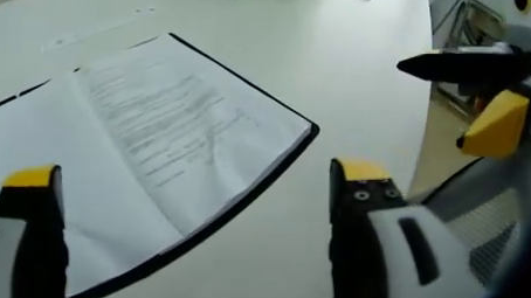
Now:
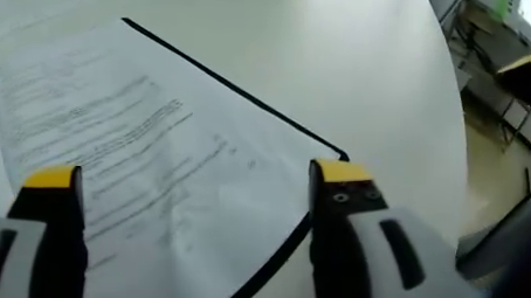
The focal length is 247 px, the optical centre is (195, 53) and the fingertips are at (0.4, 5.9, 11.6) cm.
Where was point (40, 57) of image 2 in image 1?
[113, 62]
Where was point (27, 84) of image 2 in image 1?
[111, 81]
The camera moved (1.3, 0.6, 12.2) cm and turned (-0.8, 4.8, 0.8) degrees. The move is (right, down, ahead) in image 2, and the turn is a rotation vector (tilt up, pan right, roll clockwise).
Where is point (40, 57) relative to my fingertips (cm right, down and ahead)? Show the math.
Match in image 1: (113, 62)
Lens distortion: too large to triangulate
Depth by eye: about 23.4 cm
Right of the camera: about -17.2 cm
Down from the camera: about 0.5 cm
Offset = (right, down, depth) - fingertips = (-17.2, 0.5, 23.4) - (0.4, 5.9, 11.6) = (-17.6, -5.4, 11.8) cm
Would the fingertips close on that exact spot? no
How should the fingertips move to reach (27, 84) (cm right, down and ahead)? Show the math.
Match in image 1: (111, 81)
Lens distortion: too large to triangulate
Depth by eye: about 19.6 cm
Right of the camera: about -16.2 cm
Down from the camera: about 3.0 cm
Offset = (right, down, depth) - fingertips = (-16.2, 3.0, 19.6) - (0.4, 5.9, 11.6) = (-16.6, -2.9, 8.0) cm
Would the fingertips close on that exact spot? no
